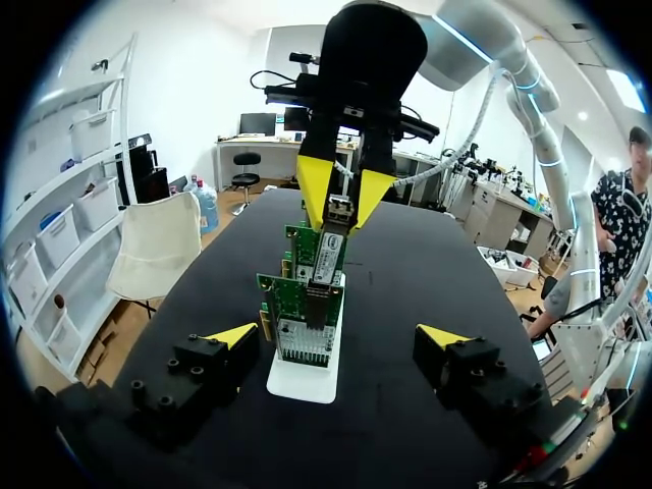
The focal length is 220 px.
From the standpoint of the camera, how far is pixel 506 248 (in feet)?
5.79

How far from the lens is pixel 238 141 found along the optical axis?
7.424ft

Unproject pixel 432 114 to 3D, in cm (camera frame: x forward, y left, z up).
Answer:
(229.9, -132.2, 184.8)

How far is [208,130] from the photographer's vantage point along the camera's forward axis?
2002 millimetres

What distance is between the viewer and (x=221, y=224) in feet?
6.25

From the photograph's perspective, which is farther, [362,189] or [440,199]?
[440,199]

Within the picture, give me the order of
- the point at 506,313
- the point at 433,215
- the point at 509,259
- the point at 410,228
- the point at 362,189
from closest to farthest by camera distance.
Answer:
the point at 362,189 < the point at 506,313 < the point at 410,228 < the point at 433,215 < the point at 509,259

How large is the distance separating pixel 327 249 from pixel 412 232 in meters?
0.48

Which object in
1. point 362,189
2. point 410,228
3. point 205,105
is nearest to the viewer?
point 362,189

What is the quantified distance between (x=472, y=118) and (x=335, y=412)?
346.8 cm

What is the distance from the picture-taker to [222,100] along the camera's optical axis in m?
2.01

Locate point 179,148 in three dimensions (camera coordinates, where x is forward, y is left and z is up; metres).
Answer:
(1.647, 1.666, 1.079)

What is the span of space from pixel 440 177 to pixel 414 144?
23.16 inches

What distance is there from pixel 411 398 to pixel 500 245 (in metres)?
2.16

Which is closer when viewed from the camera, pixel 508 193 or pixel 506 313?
pixel 506 313

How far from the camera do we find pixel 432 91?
2105mm

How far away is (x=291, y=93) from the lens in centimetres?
14.8

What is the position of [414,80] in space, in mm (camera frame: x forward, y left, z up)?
(2070, -1045, 2254)

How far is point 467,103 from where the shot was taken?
6.830ft

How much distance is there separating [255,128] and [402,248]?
308.5 centimetres

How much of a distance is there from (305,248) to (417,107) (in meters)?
3.02

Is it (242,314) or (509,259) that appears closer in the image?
(242,314)

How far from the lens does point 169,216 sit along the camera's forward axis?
2.872 feet
